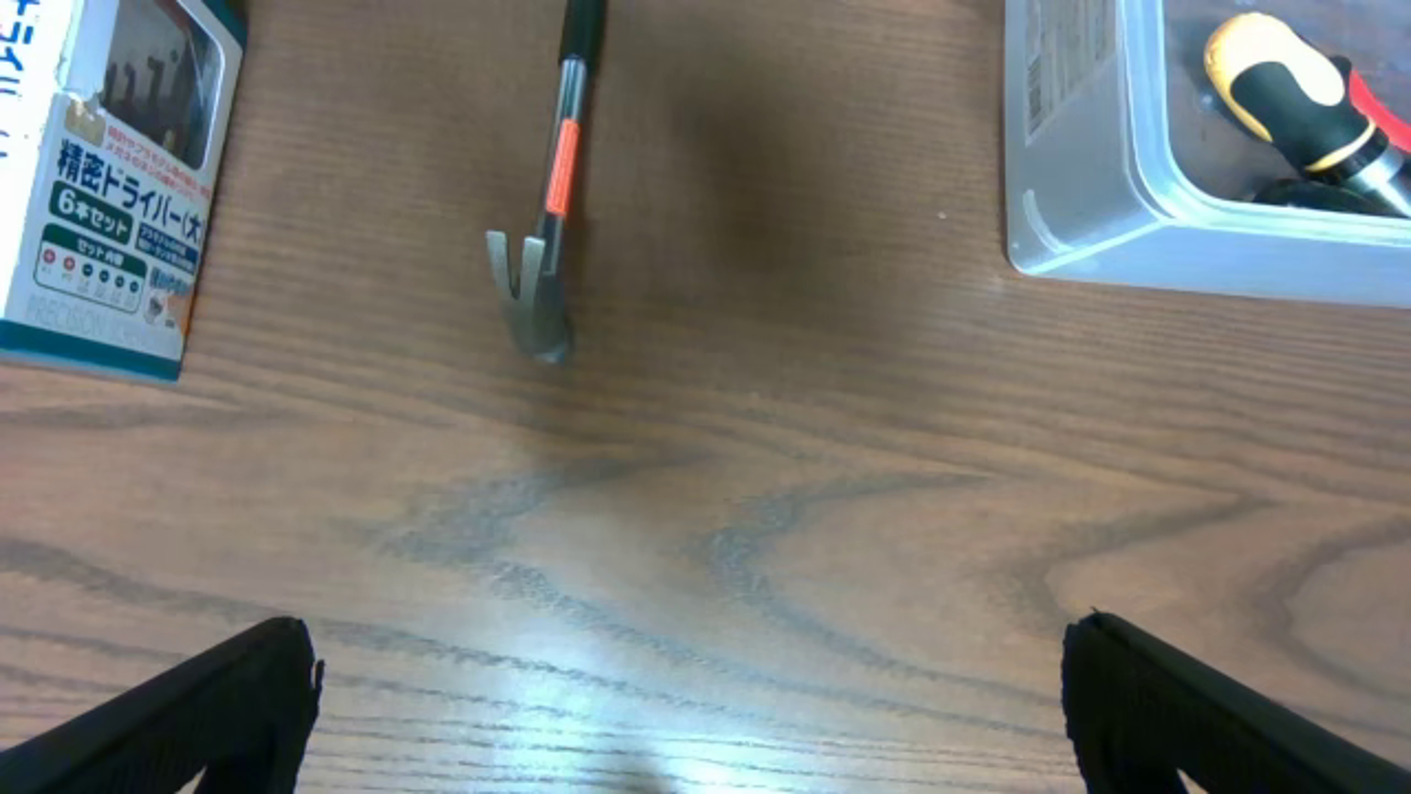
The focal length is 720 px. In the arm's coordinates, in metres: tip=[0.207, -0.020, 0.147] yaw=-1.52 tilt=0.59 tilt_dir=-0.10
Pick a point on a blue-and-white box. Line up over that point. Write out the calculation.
Blue-and-white box: pixel (120, 67)
Going straight down, the gripper lands at: (664, 550)
Gap right in the picture ≈ -0.156 m
Gap up in the picture ≈ 0.138 m
Picture right, in the arm's axes = (cos(yaw), sin(yaw)) = (cos(-1.52), sin(-1.52)) = (0.051, -0.999)
Picture up, in the arm's axes = (-sin(yaw), cos(yaw)) = (0.999, 0.051)
Move = gap right * picture right + gap up * picture up = -0.156 * (0.051, -0.999) + 0.138 * (0.999, 0.051) = (0.130, 0.163) m
New position = tip + move = (0.207, -0.020) + (0.130, 0.163) = (0.337, 0.143) m
Length of the move = sqrt(0.130^2 + 0.163^2) = 0.208 m
Lined up already (within 0.02 m)? 0.208 >= 0.02, so no
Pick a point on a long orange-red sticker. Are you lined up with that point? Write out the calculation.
Long orange-red sticker: pixel (565, 157)
Going straight down, the gripper lands at: (664, 550)
Gap right in the picture ≈ -0.035 m
Gap up in the picture ≈ 0.130 m
Picture right, in the arm's axes = (cos(yaw), sin(yaw)) = (cos(-1.52), sin(-1.52)) = (0.051, -0.999)
Picture up, in the arm's axes = (-sin(yaw), cos(yaw)) = (0.999, 0.051)
Move = gap right * picture right + gap up * picture up = -0.035 * (0.051, -0.999) + 0.130 * (0.999, 0.051) = (0.128, 0.042) m
New position = tip + move = (0.207, -0.020) + (0.128, 0.042) = (0.335, 0.022) m
Length of the move = sqrt(0.128^2 + 0.042^2) = 0.135 m
Lined up (within 0.02 m)? 0.135 >= 0.02, so no
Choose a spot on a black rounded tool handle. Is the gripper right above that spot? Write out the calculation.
Black rounded tool handle: pixel (1282, 84)
Going straight down, the gripper lands at: (664, 550)
Gap right in the picture ≈ 0.222 m
Gap up in the picture ≈ 0.170 m
Picture right, in the arm's axes = (cos(yaw), sin(yaw)) = (cos(-1.52), sin(-1.52)) = (0.051, -0.999)
Picture up, in the arm's axes = (-sin(yaw), cos(yaw)) = (0.999, 0.051)
Move = gap right * picture right + gap up * picture up = 0.222 * (0.051, -0.999) + 0.170 * (0.999, 0.051) = (0.181, -0.213) m
New position = tip + move = (0.207, -0.020) + (0.181, -0.213) = (0.388, -0.233) m
Length of the move = sqrt(0.181^2 + (-0.213)^2) = 0.280 m
Lined up (within 0.02 m)? 0.280 >= 0.02, so no
